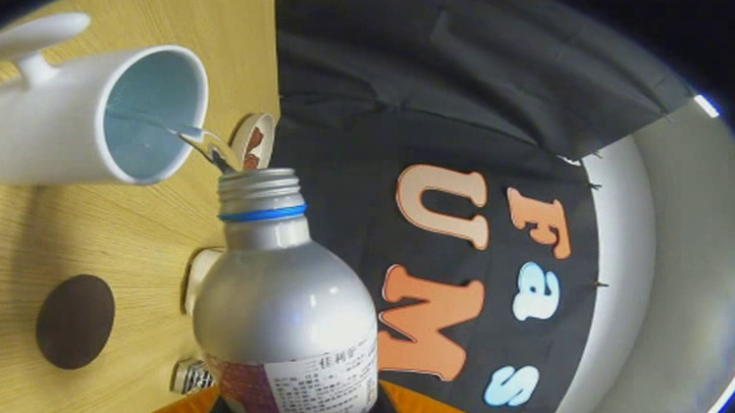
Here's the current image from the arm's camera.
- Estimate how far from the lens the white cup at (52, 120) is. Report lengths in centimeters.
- About 7 centimeters.
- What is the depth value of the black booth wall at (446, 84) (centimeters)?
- About 90 centimeters.
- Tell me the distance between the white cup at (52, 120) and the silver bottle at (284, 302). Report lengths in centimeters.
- About 11 centimeters.
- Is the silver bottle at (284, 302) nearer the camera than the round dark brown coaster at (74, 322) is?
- Yes.
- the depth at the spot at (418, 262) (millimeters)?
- About 867 millimeters.
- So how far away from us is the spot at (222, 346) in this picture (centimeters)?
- About 8 centimeters.
